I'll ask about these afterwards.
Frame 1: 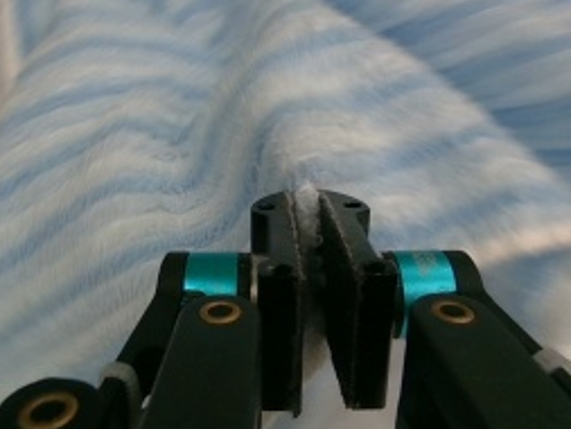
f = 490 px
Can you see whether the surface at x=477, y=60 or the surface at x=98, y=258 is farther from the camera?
The surface at x=477, y=60
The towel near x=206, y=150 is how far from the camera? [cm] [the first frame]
18.0 cm
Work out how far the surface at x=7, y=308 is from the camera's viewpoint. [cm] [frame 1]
14.1 cm
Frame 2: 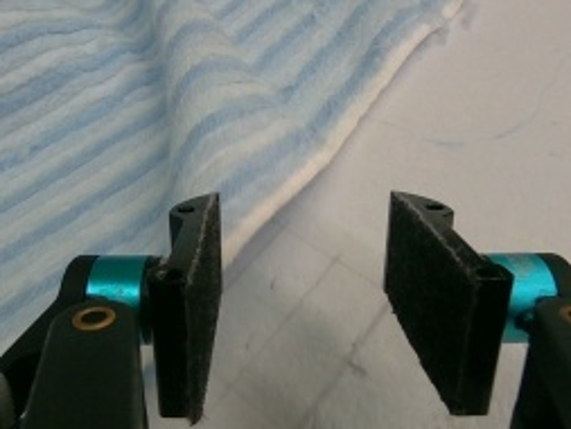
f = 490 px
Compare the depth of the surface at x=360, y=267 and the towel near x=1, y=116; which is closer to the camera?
The surface at x=360, y=267
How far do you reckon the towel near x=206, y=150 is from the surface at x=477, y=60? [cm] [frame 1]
12.3 cm
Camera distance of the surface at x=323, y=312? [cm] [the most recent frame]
13.6 cm
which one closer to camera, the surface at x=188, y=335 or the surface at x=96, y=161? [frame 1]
The surface at x=188, y=335
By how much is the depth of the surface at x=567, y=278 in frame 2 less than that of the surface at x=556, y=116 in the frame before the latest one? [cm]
12.5 cm
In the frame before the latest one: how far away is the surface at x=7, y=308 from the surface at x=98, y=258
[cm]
3.0 cm
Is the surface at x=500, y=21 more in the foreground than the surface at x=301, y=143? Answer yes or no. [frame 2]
No
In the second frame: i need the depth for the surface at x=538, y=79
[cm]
19.6 cm
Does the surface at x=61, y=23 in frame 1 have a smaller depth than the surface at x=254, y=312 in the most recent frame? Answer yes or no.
No
